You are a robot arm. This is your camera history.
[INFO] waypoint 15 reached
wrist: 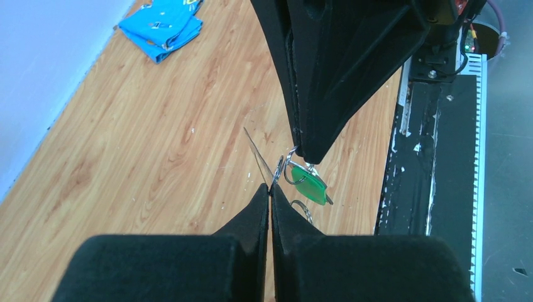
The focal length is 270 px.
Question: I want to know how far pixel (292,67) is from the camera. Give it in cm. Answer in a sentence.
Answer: Pixel (292,67) sits about 11.2 cm away.

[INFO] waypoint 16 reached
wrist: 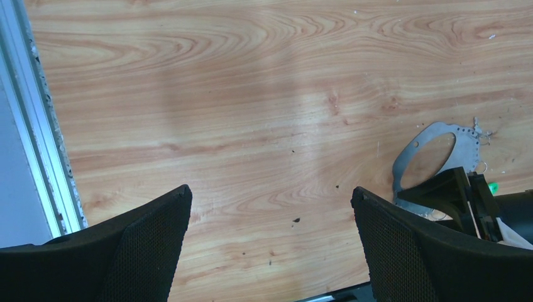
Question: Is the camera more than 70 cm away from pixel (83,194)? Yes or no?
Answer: No

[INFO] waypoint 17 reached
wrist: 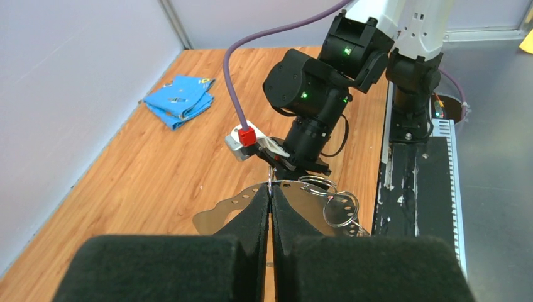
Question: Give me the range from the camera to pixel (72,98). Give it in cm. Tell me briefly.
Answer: About 67.8 cm from the camera.

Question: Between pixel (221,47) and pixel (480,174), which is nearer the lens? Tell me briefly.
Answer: Closer: pixel (480,174)

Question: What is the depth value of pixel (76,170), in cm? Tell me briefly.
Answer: 70.3 cm from the camera.

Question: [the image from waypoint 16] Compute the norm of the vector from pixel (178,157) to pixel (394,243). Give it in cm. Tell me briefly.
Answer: roughly 28.1 cm

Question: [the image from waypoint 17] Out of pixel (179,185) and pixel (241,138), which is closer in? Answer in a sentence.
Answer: The nearer one is pixel (241,138).

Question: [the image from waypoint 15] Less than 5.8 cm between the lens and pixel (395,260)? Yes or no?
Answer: Yes

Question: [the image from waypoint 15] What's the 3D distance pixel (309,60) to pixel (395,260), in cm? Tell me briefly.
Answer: Close to 8.3 cm.

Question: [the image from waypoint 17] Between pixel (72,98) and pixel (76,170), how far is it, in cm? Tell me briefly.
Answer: Estimated: 18.6 cm.

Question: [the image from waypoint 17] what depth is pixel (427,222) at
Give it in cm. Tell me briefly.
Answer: Looks like 44.0 cm.

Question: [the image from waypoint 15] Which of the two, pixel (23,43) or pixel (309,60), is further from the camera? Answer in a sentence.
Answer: That would be pixel (23,43).

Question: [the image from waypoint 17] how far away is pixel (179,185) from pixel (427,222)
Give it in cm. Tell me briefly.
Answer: Just about 49.2 cm.

